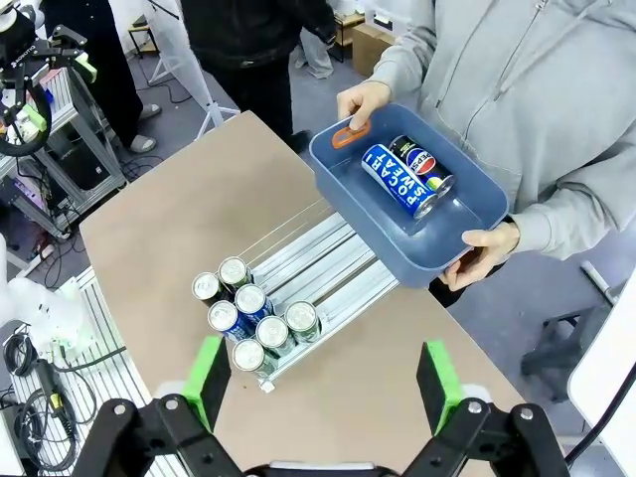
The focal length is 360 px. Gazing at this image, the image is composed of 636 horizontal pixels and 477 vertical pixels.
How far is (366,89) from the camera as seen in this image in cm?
54.6

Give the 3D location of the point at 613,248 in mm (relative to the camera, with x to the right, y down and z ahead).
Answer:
(1799, 14, 1638)

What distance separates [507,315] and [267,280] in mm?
1343

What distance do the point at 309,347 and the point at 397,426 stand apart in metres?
0.23

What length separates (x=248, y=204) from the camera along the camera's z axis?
83.3cm

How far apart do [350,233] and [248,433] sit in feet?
1.53

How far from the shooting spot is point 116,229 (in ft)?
2.72

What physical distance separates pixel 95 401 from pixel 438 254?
90.5 centimetres

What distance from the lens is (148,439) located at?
3.44 inches

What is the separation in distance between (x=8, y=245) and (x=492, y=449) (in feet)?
9.06

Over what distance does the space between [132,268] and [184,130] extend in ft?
5.32

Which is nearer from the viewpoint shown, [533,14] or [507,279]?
[533,14]

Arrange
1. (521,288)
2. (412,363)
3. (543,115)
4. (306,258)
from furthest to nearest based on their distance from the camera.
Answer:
(521,288)
(306,258)
(412,363)
(543,115)

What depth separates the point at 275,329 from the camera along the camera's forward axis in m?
0.56

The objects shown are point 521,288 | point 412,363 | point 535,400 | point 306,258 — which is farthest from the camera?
point 521,288

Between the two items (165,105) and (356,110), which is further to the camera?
(165,105)

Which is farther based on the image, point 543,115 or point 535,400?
point 535,400

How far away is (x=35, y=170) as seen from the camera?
1.64 m

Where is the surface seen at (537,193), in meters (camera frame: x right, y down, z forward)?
(0.365, -0.088, 0.513)

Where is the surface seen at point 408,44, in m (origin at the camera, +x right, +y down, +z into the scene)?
(0.173, -0.383, 0.588)

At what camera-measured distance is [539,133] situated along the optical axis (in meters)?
0.43

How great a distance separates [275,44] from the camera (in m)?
0.96

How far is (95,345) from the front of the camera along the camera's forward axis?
82.8 centimetres
